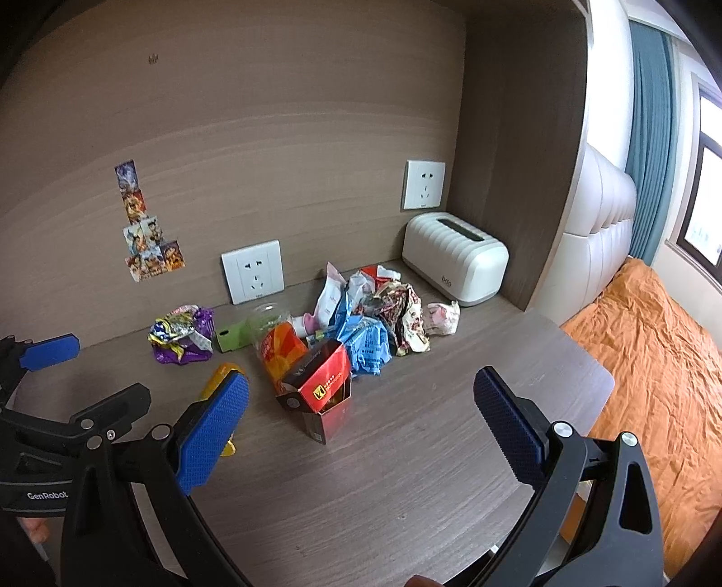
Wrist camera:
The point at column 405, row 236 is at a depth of 0.48 meters.
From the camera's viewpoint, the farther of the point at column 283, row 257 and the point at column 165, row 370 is the point at column 283, row 257.
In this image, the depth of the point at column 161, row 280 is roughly 0.32 meters.
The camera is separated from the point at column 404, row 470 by 0.22 meters.
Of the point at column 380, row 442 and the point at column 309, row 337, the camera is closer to the point at column 380, row 442.
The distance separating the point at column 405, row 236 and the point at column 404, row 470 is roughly 0.38 meters.
